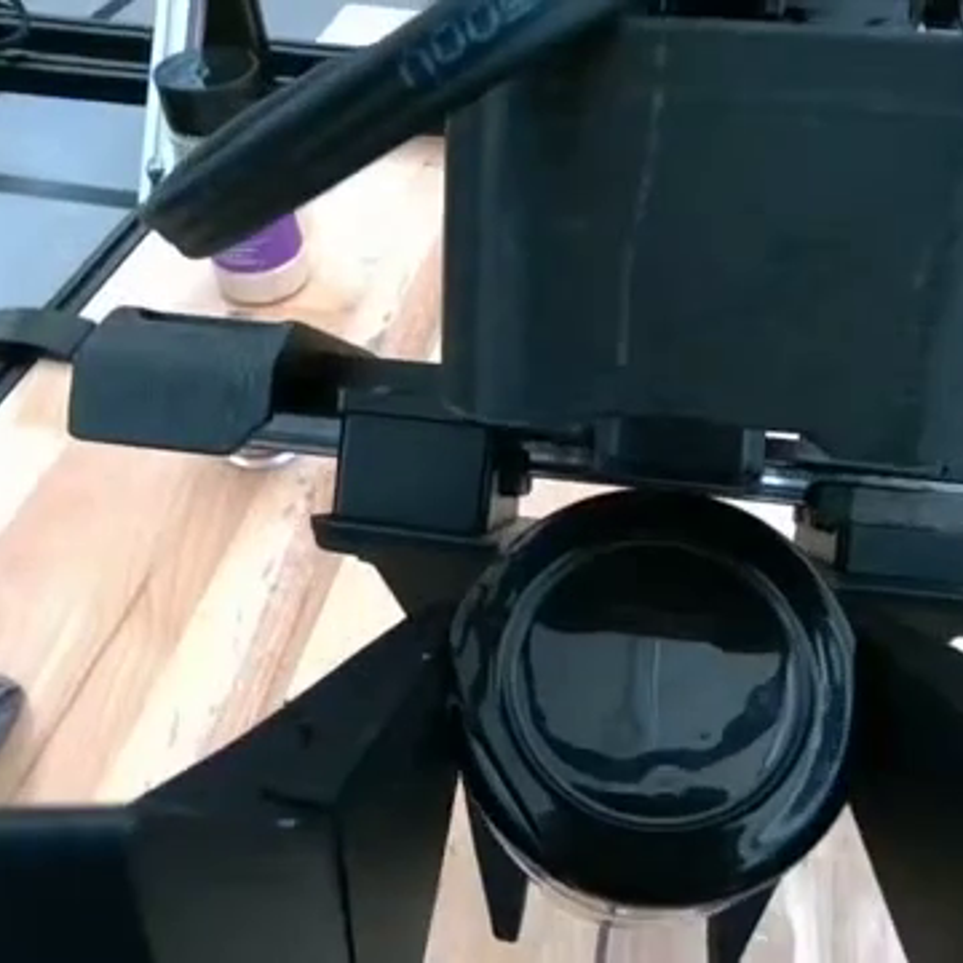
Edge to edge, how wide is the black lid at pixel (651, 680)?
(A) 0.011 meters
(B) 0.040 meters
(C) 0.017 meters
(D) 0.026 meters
B
